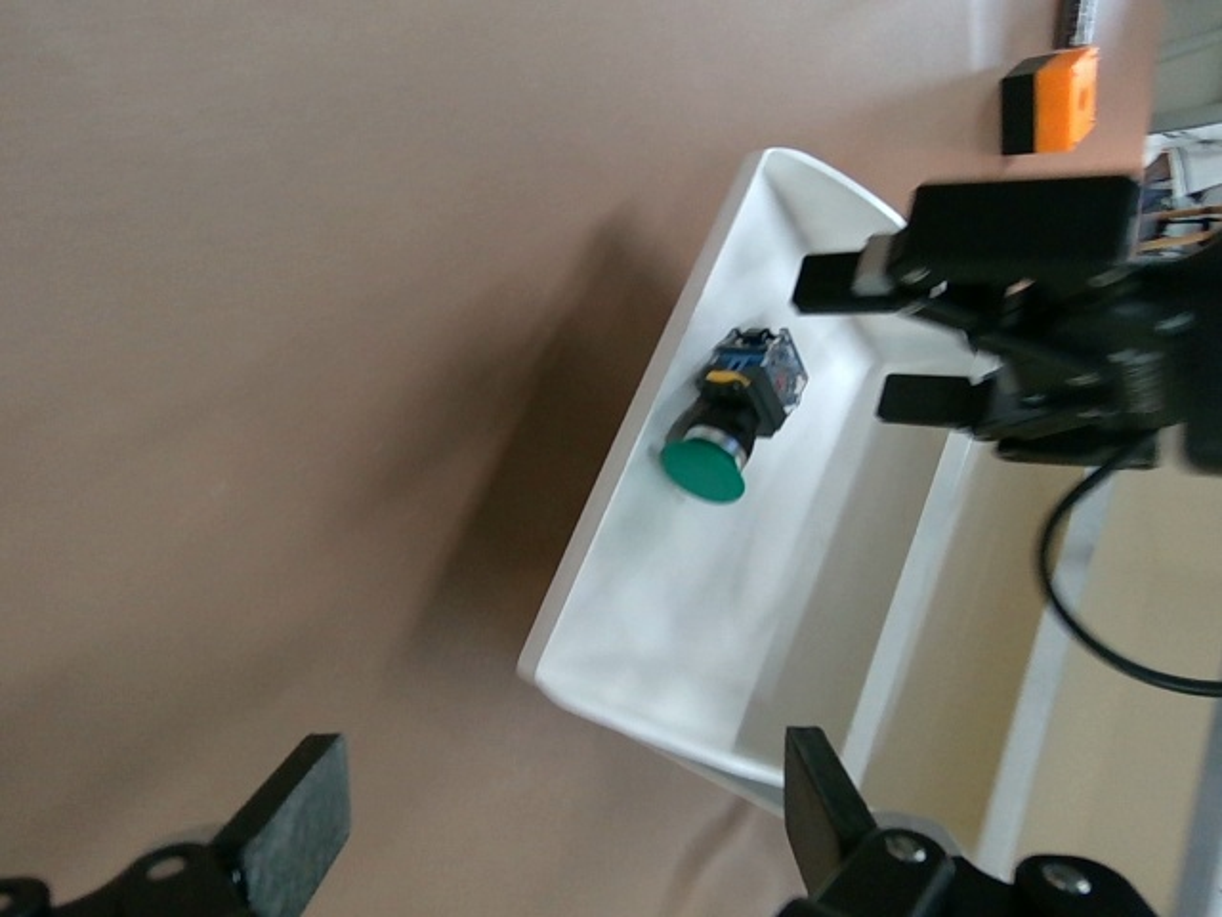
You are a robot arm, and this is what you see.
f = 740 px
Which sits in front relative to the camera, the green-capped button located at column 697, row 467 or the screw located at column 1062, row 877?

It looks like the screw is nearer.

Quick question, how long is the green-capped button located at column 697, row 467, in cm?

Approximately 3.9 cm.

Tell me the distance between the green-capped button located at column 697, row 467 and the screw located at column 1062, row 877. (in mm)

It comes to 226 mm.

